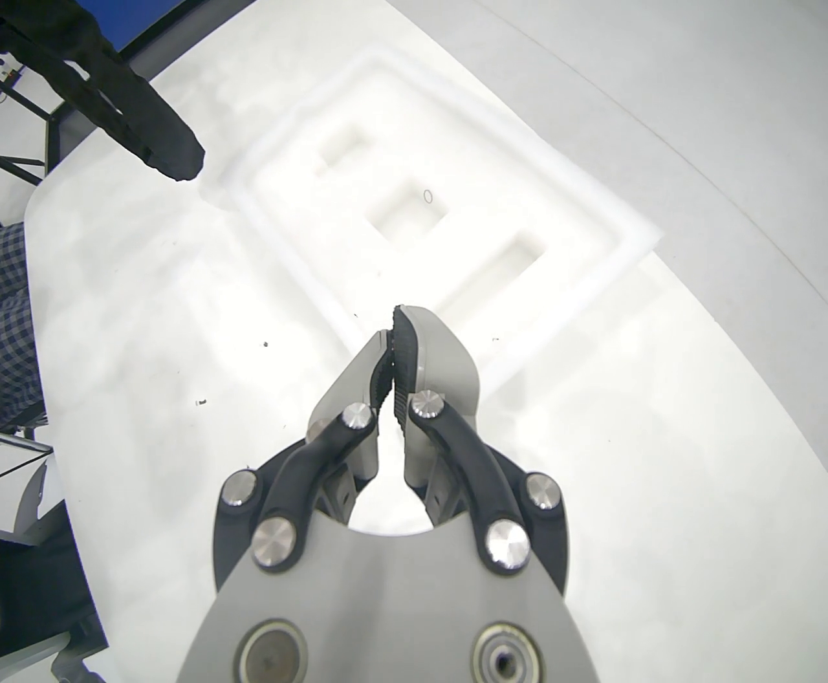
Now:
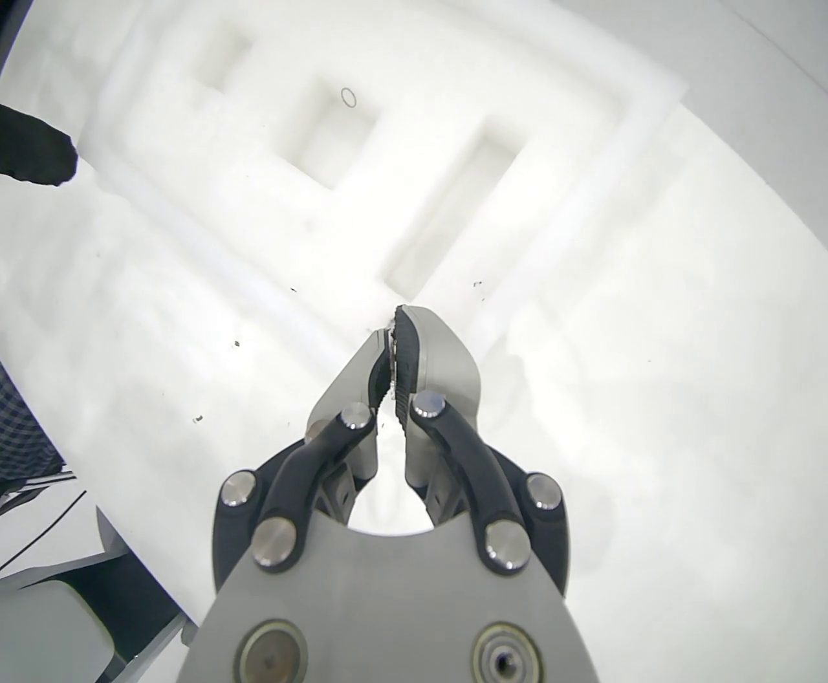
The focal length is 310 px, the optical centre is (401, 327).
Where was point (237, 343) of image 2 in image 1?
[268, 344]
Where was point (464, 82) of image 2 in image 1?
[510, 202]
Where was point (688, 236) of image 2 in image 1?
[657, 348]
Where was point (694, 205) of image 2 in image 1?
[663, 326]
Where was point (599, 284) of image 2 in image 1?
[583, 369]
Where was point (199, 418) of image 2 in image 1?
[202, 402]
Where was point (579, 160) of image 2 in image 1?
[580, 271]
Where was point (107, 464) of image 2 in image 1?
[88, 425]
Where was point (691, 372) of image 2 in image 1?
[651, 462]
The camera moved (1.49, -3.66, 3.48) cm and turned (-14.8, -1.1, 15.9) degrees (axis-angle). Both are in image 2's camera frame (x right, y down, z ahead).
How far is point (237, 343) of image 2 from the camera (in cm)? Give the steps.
Same point in image 1: (268, 344)
Lens distortion: small
Without the rotation = (268, 344) rotated by (14.8, 1.1, -15.9) degrees = (273, 300)
Shift in y = 300 − 343 = -43 px
Pixels from centre = 300 − 327 = -27 px
Depth = (focal length × move down − pixels from centre × move ahead) / shift = (310 × (-3.66) − (-27) × 3.48) / (-43) = (-1134.6 − (-93.96)) / (-43) = -1040.64 / (-43) = 24.2 cm
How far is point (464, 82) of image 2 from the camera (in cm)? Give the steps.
Same point in image 1: (510, 202)
Lens distortion: too large to triangulate
Depth ≈ 15.0 cm
